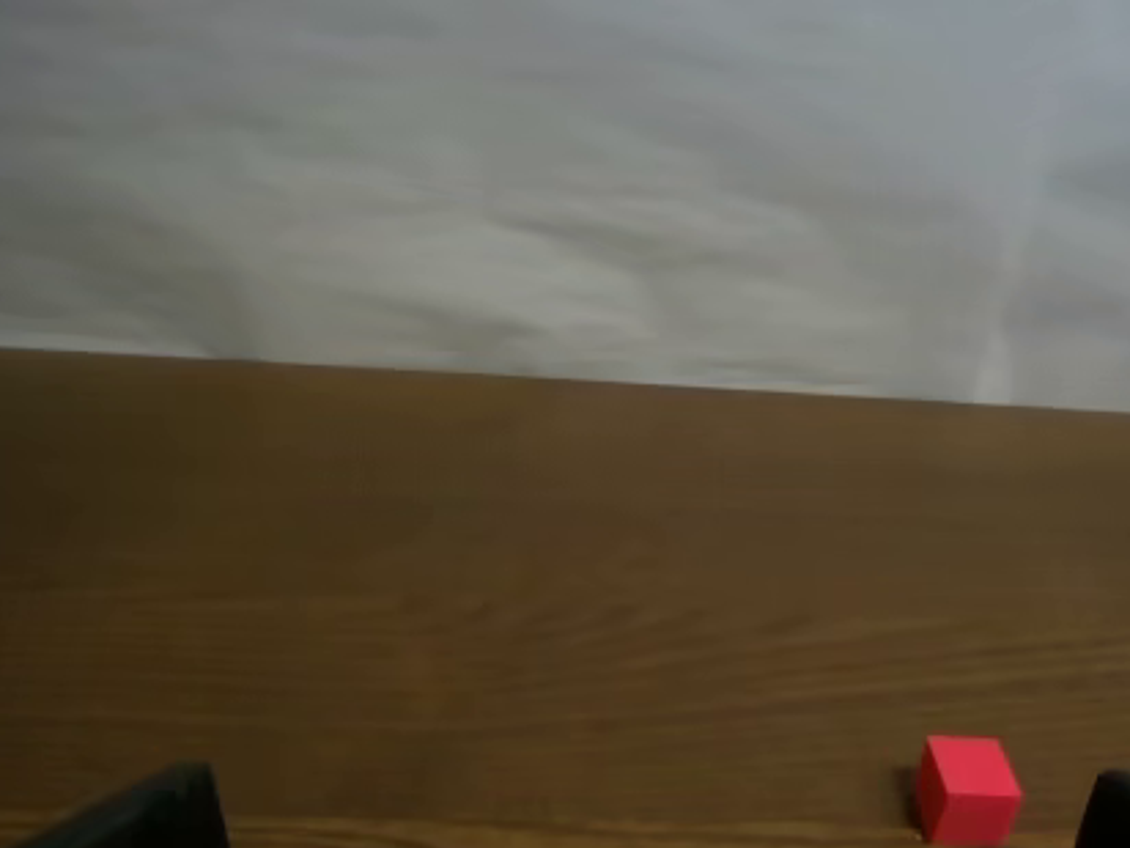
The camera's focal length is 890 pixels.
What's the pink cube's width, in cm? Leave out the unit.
3.4
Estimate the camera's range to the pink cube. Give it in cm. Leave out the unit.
30.1
